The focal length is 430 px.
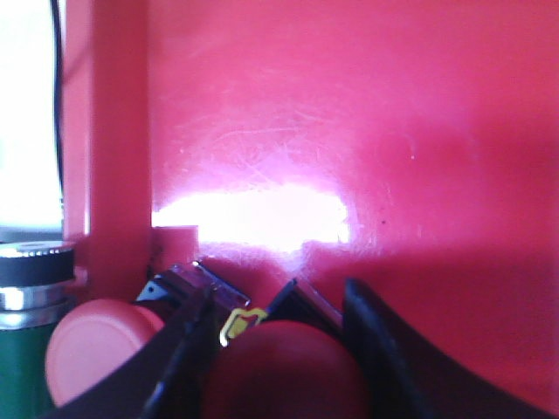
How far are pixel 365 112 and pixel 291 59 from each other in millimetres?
41

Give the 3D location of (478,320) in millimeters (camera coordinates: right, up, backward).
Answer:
(80, -48, -173)

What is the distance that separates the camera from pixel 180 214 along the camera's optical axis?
0.20m

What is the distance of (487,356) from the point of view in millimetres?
172

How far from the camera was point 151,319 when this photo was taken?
0.12 metres

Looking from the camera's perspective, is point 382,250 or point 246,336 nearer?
point 246,336

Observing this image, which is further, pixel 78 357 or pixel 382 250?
pixel 382 250

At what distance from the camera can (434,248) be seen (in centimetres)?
17.7

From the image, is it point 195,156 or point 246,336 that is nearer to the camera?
point 246,336

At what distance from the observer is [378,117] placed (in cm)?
18.3

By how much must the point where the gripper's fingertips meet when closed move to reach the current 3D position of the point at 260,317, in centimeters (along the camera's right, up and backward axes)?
(-1.0, -1.8, -6.4)

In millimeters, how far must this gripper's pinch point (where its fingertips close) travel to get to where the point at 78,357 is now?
63

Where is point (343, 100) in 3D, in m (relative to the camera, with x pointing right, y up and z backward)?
(0.029, 0.043, -0.187)

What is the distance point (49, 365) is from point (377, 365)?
10.0 centimetres

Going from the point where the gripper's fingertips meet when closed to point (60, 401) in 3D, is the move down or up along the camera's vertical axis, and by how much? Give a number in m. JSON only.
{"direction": "down", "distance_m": 0.027}

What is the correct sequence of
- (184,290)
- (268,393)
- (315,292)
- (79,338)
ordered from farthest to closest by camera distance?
(315,292), (184,290), (79,338), (268,393)

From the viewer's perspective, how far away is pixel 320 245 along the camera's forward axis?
18.8 centimetres

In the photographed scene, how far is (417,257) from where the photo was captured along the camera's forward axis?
0.587 ft

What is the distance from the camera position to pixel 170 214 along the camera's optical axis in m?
0.21

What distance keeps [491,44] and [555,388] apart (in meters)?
0.14

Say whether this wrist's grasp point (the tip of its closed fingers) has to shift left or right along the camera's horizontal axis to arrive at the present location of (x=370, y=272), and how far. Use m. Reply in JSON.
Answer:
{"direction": "right", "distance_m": 0.037}

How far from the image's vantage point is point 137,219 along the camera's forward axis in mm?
202

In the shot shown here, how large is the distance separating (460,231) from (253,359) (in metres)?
0.12

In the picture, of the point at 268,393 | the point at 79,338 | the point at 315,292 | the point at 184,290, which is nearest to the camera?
the point at 268,393

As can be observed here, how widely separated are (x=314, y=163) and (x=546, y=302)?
0.10m

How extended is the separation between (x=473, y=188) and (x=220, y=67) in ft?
0.40

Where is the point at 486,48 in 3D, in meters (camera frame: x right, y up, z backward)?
(0.084, 0.060, -0.173)
